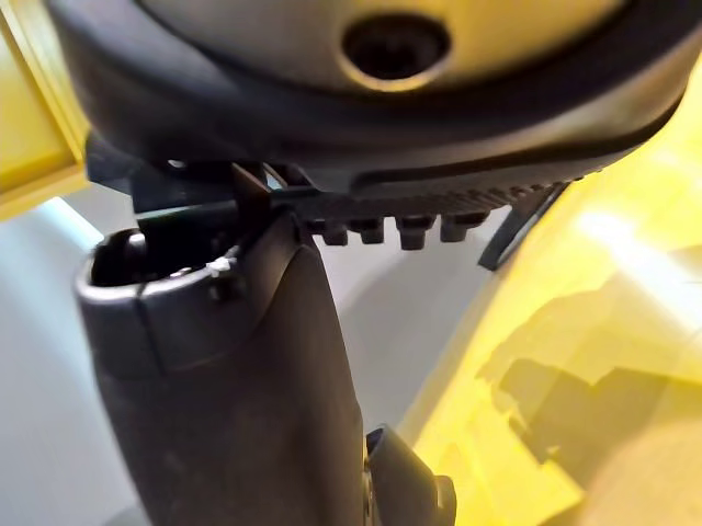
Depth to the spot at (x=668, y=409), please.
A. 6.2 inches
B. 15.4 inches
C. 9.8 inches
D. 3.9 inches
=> A
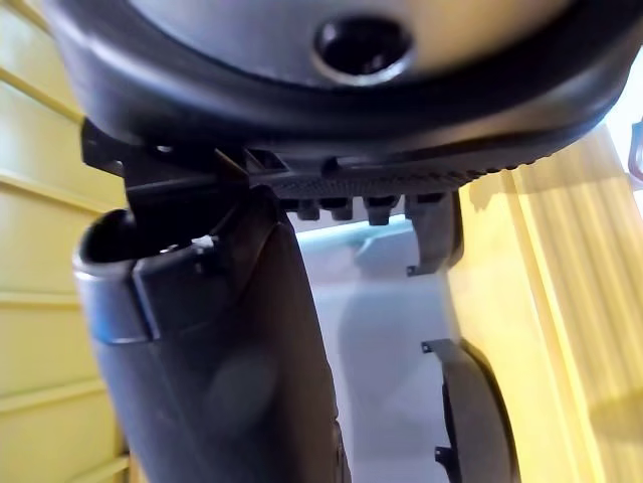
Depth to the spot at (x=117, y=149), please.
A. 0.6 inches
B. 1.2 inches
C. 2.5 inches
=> C
